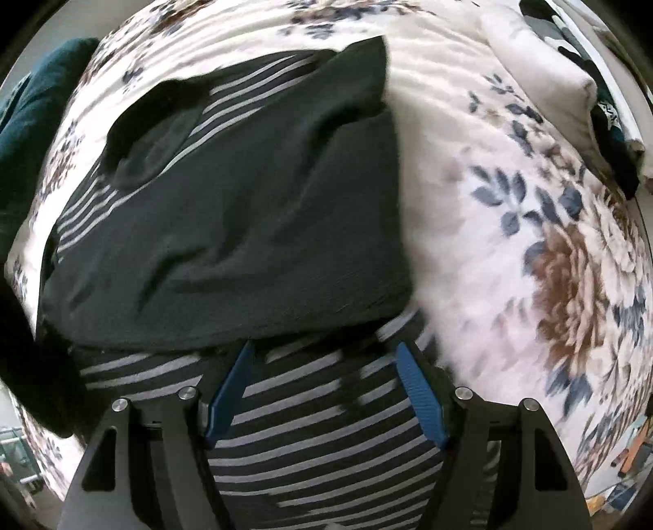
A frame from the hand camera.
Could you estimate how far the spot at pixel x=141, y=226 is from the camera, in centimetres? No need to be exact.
11 cm
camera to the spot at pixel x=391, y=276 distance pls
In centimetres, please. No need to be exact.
10 cm
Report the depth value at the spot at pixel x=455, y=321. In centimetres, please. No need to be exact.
10 cm
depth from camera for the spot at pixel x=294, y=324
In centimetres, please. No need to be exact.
10 cm
